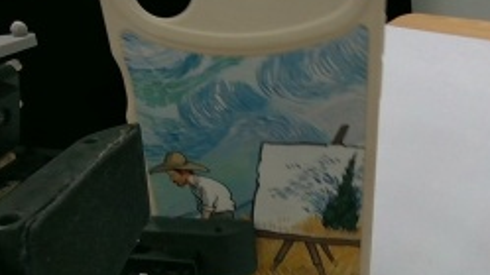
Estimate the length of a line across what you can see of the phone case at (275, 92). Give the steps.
True span ≈ 7.5 cm
Edge pixels: (126, 92), (378, 92)
Span in pixels = 378 − 126 = 252 px
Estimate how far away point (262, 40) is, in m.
0.118
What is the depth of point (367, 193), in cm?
14.0
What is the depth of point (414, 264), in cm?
25.9
